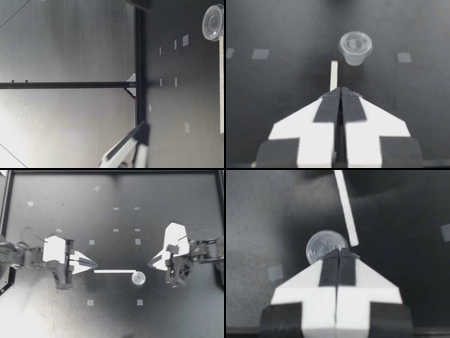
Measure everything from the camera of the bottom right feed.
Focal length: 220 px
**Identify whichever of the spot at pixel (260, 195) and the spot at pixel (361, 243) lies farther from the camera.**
spot at pixel (260, 195)

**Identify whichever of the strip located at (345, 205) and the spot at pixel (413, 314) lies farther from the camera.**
strip located at (345, 205)

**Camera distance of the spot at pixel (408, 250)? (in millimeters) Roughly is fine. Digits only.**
259

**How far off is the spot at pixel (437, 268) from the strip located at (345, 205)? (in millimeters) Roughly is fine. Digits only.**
134

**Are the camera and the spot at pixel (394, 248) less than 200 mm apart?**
No

